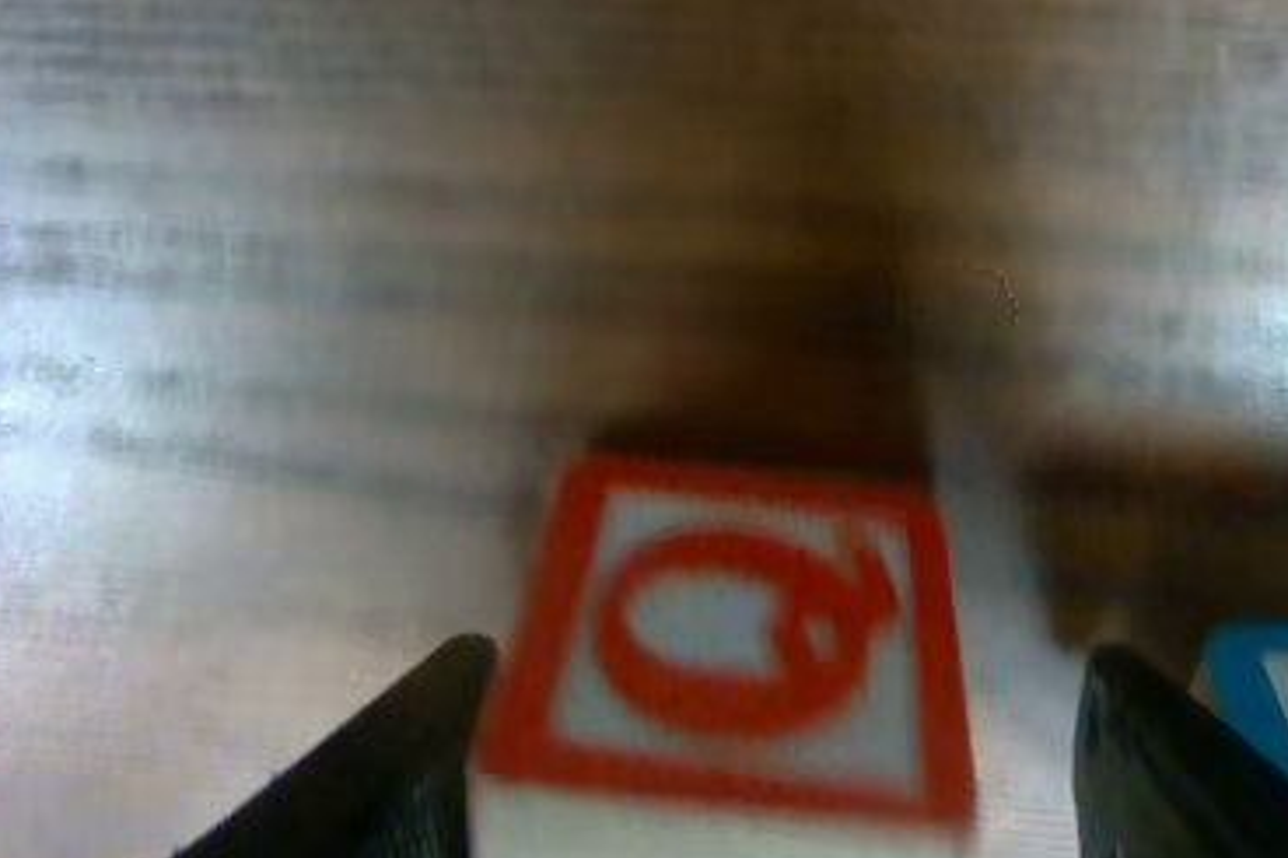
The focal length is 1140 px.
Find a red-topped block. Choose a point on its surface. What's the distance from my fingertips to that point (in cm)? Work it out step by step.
Where the fingertips would meet: at (782, 697), depth ≈ 9.5 cm
Red-topped block: at (719, 751), depth ≈ 7.0 cm
Forward = object depth − fingertip depth = 7.0 − 9.5 = -2.5 cm
Right of the fingertips ≈ -0.4 cm
Down from the fingertips ≈ -0.6 cm
Total distance = √(forward² + right² + down²) = √((-2.5)² + (-0.4)² + (-0.6)²) = 2.6 cm
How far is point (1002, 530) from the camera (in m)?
0.093
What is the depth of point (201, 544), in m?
0.098
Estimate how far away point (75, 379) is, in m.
0.089
